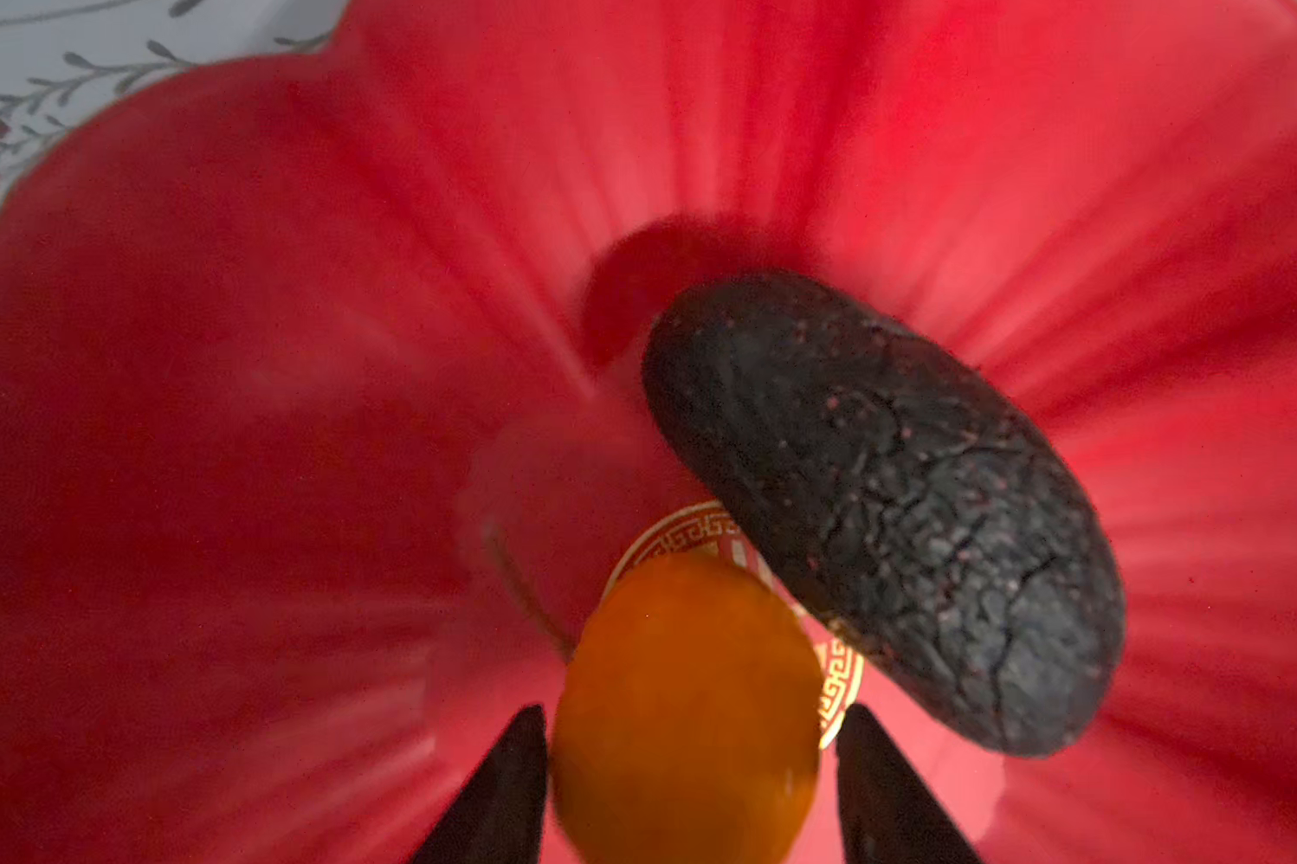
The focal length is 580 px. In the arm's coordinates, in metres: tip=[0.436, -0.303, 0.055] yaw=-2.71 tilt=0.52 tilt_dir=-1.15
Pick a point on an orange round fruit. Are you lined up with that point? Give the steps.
Orange round fruit: at (685, 743)
Spot straight below the gripper: (683, 743)
Gap right in the image: about 0.000 m
Gap up in the image: about 0.005 m
Image right, in the arm's axes = (cos(yaw), sin(yaw)) = (cos(-2.71), sin(-2.71)) = (-0.908, -0.418)
Image up, in the arm's axes = (-sin(yaw), cos(yaw)) = (0.418, -0.908)
Move = gap right * image right + gap up * image up = 0.000 * (-0.908, -0.418) + 0.005 * (0.418, -0.908) = (0.002, -0.005) m
New position = tip + move = (0.436, -0.303) + (0.002, -0.005) = (0.438, -0.308) m
Length of the move = sqrt(0.002^2 + (-0.005)^2) = 0.005 m
Lined up (within 0.02 m)? 0.005 < 0.02, so yes
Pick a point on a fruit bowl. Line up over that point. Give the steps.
Fruit bowl: at (304, 306)
Spot straight below the gripper: (683, 743)
Gap right in the image: about -0.063 m
Gap up in the image: about 0.066 m
Image right, in the arm's axes = (cos(yaw), sin(yaw)) = (cos(-2.71), sin(-2.71)) = (-0.908, -0.418)
Image up, in the arm's axes = (-sin(yaw), cos(yaw)) = (0.418, -0.908)
Move = gap right * image right + gap up * image up = -0.063 * (-0.908, -0.418) + 0.066 * (0.418, -0.908) = (0.085, -0.034) m
New position = tip + move = (0.436, -0.303) + (0.085, -0.034) = (0.521, -0.337) m
Length of the move = sqrt(0.085^2 + (-0.034)^2) = 0.092 m
Lined up already (within 0.02 m)? 0.092 >= 0.02, so no
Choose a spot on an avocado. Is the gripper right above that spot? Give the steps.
Avocado: at (905, 498)
Spot straight below the gripper: (683, 743)
Gap right in the image: about 0.032 m
Gap up in the image: about 0.037 m
Image right, in the arm's axes = (cos(yaw), sin(yaw)) = (cos(-2.71), sin(-2.71)) = (-0.908, -0.418)
Image up, in the arm's axes = (-sin(yaw), cos(yaw)) = (0.418, -0.908)
Move = gap right * image right + gap up * image up = 0.032 * (-0.908, -0.418) + 0.037 * (0.418, -0.908) = (-0.014, -0.047) m
New position = tip + move = (0.436, -0.303) + (-0.014, -0.047) = (0.422, -0.350) m
Length of the move = sqrt((-0.014)^2 + (-0.047)^2) = 0.049 m
Lined up (within 0.02 m)? 0.049 >= 0.02, so no
